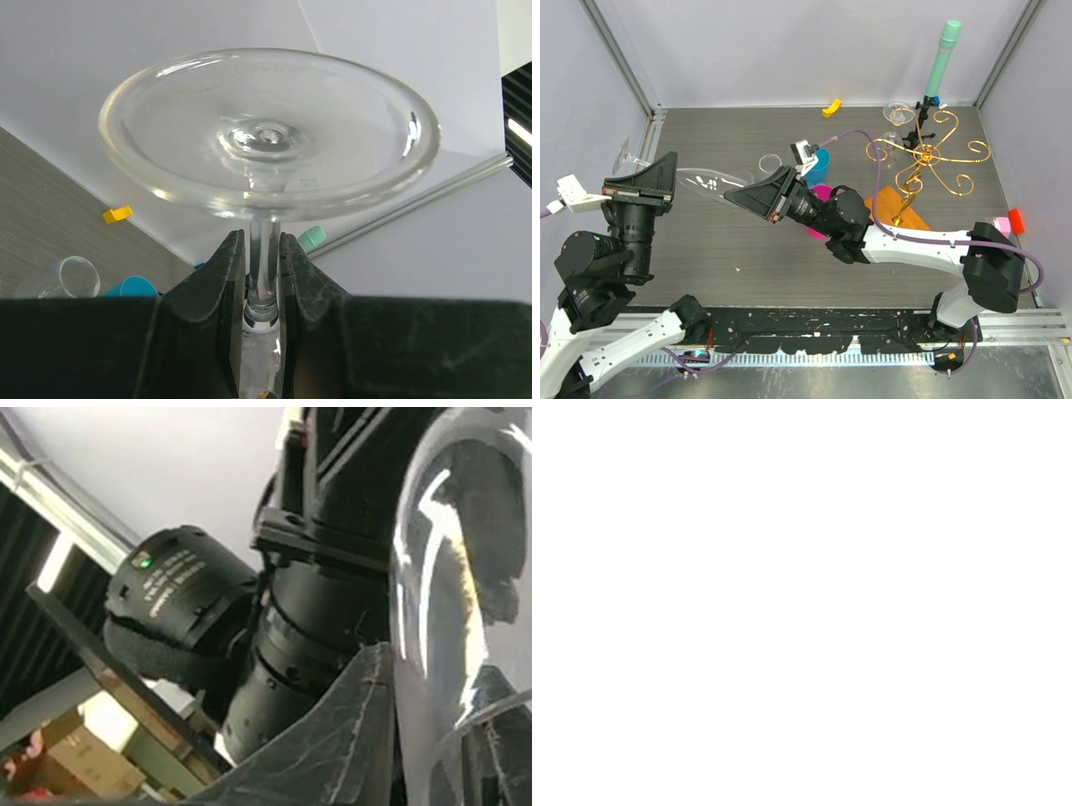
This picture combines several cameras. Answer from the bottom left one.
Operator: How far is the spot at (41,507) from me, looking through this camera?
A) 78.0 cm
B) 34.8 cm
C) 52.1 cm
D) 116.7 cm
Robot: A)
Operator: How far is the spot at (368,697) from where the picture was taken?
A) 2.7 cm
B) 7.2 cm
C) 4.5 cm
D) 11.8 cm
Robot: D)
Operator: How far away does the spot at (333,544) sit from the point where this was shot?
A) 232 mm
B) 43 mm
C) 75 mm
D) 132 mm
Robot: A)
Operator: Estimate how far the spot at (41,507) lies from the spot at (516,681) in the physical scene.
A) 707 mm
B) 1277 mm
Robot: A)
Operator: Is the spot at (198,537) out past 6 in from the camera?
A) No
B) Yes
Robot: B)
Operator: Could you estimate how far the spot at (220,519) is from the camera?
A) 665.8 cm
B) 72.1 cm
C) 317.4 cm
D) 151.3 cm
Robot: B)
